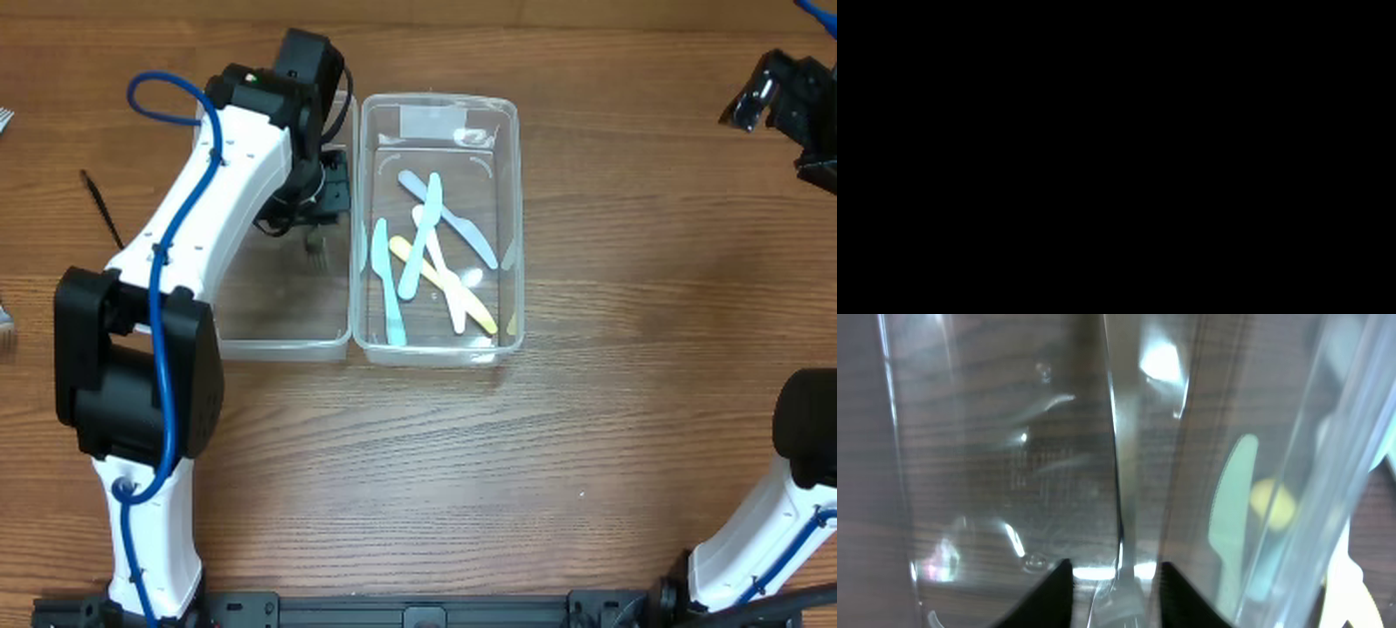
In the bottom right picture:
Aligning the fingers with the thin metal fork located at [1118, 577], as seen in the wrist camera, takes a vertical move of 78 millimeters down.
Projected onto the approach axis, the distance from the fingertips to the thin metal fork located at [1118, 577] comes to 72 millimeters.
